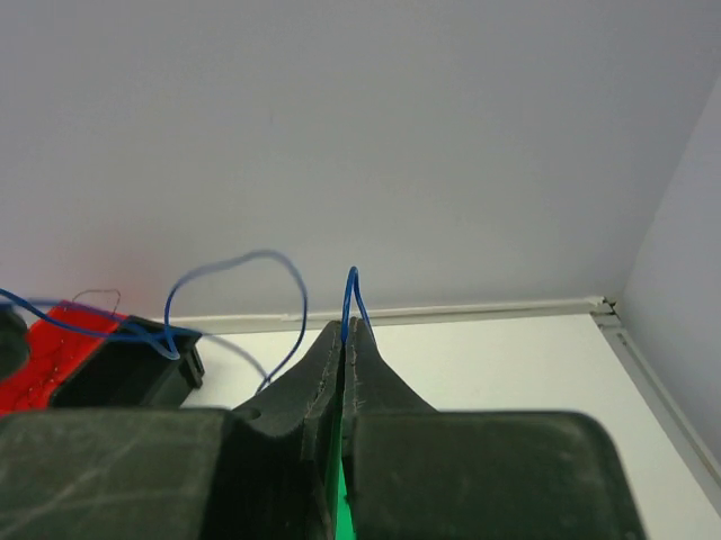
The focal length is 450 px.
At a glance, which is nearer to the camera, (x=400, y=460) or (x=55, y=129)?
(x=400, y=460)

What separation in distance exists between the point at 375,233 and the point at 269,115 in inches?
8.63

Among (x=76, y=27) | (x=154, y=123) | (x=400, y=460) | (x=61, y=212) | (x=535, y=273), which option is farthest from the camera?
(x=535, y=273)

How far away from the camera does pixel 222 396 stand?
0.611 m

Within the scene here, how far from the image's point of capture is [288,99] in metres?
0.525

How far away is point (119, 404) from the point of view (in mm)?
598

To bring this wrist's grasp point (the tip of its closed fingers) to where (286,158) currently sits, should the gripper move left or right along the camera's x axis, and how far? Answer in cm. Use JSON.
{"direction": "left", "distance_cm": 9.3}

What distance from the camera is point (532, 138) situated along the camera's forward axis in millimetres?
564

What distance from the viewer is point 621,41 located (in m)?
0.492

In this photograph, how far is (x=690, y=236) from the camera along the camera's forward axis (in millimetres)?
576

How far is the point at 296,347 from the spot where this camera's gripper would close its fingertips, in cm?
54.7

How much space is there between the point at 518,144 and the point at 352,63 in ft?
0.769

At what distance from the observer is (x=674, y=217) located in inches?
23.67

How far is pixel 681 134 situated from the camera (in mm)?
564

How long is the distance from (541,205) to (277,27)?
41.2cm

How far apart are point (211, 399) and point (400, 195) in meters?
0.382

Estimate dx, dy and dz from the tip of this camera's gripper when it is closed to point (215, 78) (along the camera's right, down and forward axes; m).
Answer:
(-0.163, -0.243, 0.358)

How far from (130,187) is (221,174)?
126 millimetres

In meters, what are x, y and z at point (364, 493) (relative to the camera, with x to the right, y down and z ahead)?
(0.000, 0.015, 0.030)

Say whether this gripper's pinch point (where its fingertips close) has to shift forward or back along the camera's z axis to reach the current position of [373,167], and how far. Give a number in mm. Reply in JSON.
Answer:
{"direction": "forward", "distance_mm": 434}

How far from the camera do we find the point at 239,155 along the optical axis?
569mm

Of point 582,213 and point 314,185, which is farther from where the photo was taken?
point 582,213

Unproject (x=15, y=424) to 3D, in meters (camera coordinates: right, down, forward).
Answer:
(-0.027, 0.012, 0.034)

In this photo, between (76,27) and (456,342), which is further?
(456,342)

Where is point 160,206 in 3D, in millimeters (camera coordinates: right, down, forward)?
(-279, -92, 611)

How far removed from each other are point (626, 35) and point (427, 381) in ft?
1.577

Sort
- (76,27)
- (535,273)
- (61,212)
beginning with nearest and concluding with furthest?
(76,27)
(61,212)
(535,273)
